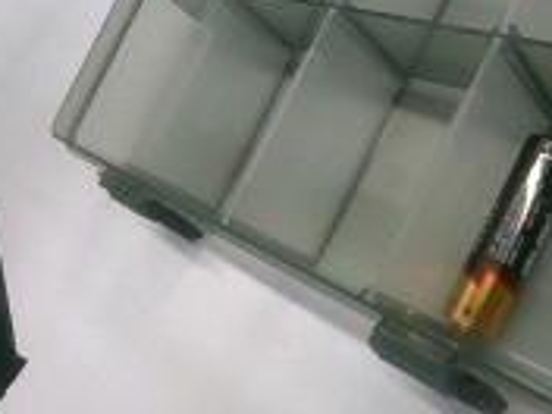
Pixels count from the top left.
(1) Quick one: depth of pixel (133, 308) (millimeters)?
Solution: Its depth is about 247 millimetres.
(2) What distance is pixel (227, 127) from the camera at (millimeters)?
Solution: That's 226 millimetres.
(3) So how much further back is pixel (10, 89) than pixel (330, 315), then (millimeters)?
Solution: Roughly 160 millimetres.
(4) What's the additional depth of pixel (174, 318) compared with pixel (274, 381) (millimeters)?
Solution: Close to 33 millimetres.
